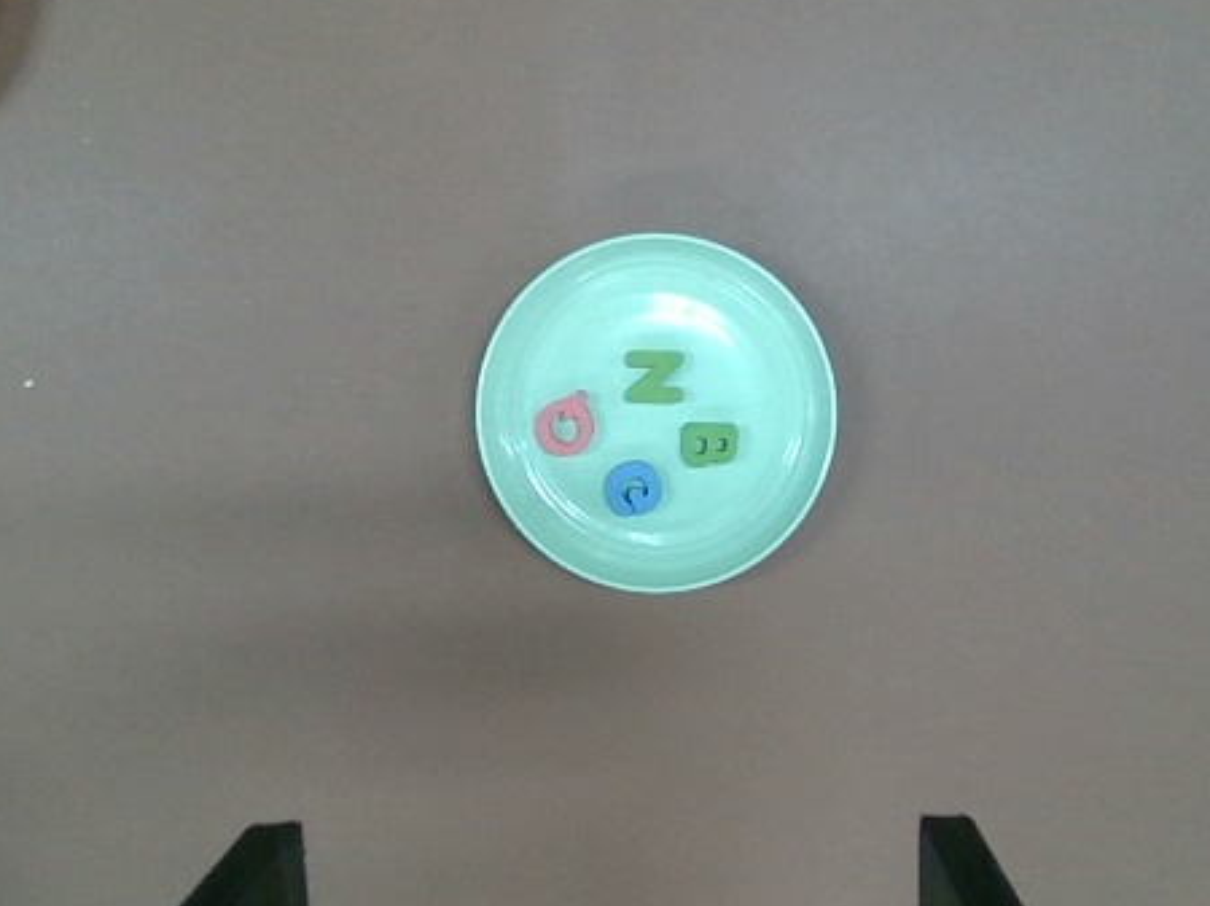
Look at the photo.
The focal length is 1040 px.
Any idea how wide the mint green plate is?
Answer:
Around 19.7 cm.
